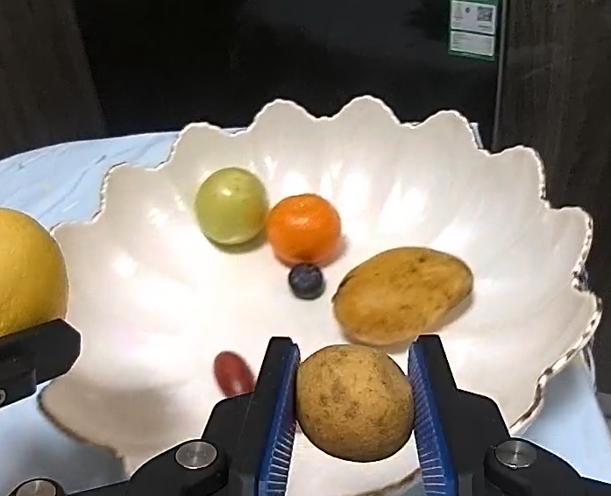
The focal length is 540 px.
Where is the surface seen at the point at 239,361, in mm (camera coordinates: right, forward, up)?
(-33, 263, -56)

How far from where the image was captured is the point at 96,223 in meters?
0.310

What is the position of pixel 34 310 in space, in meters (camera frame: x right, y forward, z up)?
(-0.084, 0.151, -0.020)

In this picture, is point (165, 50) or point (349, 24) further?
point (165, 50)

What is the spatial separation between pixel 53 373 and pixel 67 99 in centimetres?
74.1

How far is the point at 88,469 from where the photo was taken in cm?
24.7

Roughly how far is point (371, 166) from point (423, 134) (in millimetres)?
42

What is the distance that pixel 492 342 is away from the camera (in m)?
0.260

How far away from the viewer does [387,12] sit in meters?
0.472

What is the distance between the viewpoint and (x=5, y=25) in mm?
628

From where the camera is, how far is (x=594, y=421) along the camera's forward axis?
222 millimetres

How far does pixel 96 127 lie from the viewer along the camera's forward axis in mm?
813

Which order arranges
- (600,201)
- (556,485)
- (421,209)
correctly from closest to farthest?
(556,485) → (421,209) → (600,201)

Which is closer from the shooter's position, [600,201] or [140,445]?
[140,445]

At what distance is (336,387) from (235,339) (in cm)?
19.7

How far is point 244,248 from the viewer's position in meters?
0.351

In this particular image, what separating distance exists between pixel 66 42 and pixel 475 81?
60.1cm

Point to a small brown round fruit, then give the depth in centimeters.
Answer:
(356, 402), 10.5 centimeters
